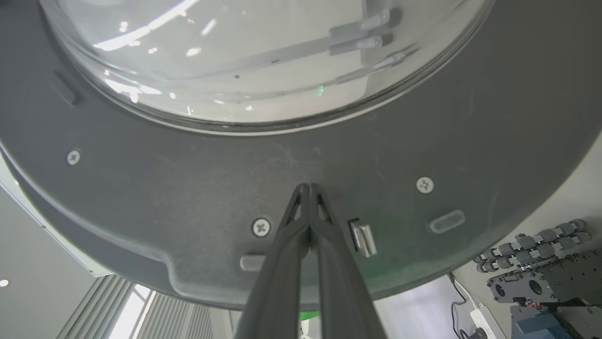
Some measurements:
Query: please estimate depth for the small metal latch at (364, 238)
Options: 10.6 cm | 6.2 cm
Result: 10.6 cm
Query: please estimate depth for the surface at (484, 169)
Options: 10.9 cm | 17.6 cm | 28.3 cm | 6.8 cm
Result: 10.9 cm
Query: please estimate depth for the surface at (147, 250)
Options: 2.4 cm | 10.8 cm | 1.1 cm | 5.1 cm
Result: 10.8 cm
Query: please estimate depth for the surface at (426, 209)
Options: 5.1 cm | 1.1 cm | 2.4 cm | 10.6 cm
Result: 10.6 cm
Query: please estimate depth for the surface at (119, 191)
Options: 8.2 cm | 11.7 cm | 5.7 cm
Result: 11.7 cm
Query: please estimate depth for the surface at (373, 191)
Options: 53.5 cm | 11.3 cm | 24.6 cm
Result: 11.3 cm
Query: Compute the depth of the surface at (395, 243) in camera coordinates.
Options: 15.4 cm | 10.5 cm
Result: 10.5 cm
